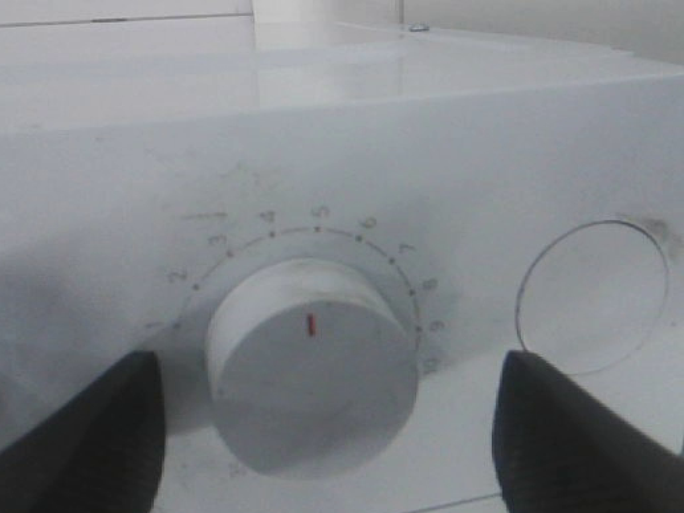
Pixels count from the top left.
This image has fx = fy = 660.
- i need the depth for the round button at (595,293)
- 142 mm.
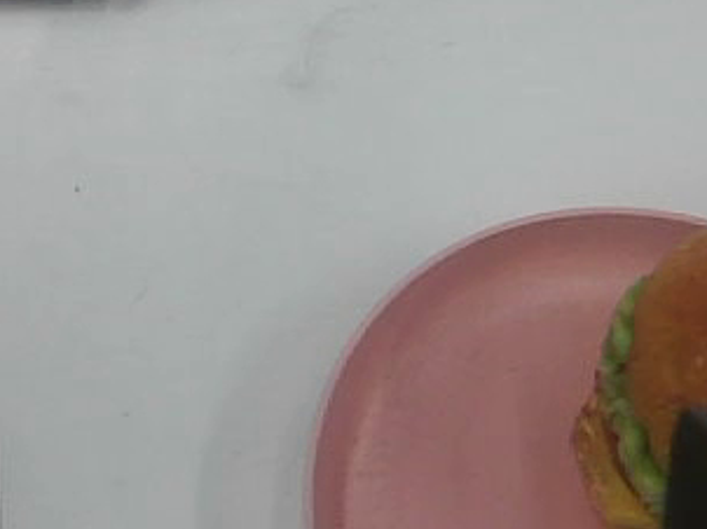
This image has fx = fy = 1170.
- i need the depth for the pink plate at (464,513)
- 373 mm.
